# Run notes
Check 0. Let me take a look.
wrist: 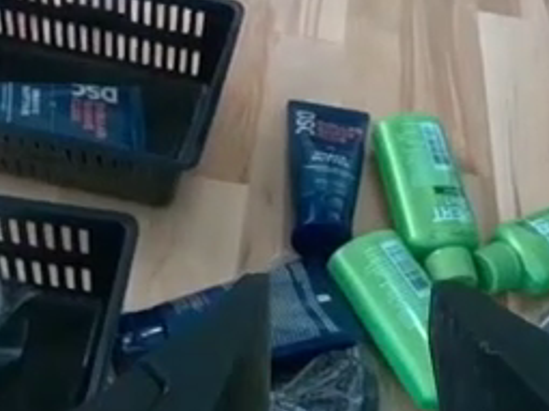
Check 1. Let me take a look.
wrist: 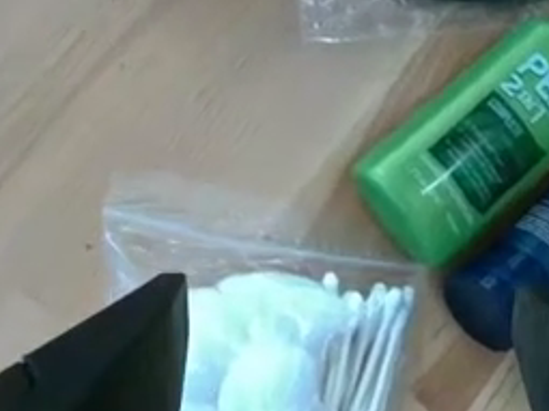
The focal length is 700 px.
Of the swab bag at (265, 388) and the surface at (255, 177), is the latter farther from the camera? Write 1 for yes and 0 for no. 1
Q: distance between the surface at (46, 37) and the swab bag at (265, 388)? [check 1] 11.0 centimeters
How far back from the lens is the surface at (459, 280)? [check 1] 20.1 centimeters
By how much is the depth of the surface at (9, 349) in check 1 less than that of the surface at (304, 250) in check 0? 13.4 centimeters
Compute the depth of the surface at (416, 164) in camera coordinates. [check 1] 19.1 centimeters
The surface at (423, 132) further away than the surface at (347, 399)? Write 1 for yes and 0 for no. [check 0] 1
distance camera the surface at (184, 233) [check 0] 33.5 centimeters
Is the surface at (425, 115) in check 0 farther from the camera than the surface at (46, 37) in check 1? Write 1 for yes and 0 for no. 1
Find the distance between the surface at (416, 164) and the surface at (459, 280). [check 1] 3.8 centimeters
